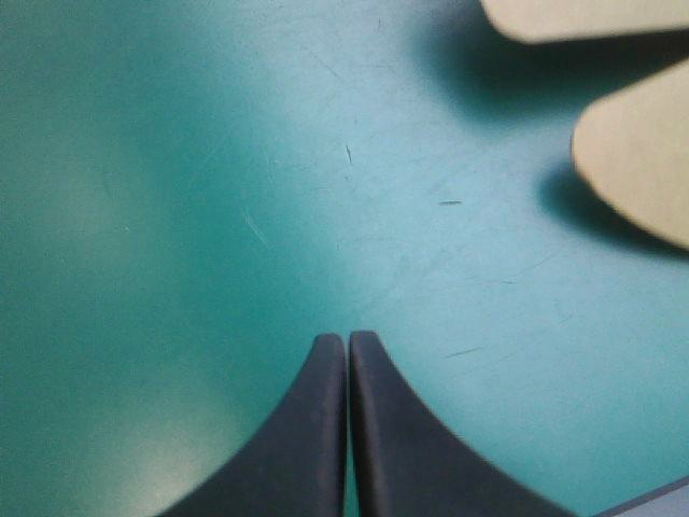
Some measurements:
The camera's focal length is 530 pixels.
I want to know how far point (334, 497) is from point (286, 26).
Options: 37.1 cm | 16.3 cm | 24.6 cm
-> 24.6 cm
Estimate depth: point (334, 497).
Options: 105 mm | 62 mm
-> 62 mm
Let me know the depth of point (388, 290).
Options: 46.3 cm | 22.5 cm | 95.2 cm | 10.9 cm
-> 22.5 cm
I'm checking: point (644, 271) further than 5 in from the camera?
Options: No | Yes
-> Yes
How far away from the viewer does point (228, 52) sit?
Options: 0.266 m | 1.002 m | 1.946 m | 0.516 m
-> 0.266 m
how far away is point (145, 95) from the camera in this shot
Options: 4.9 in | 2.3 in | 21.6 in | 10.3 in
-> 10.3 in
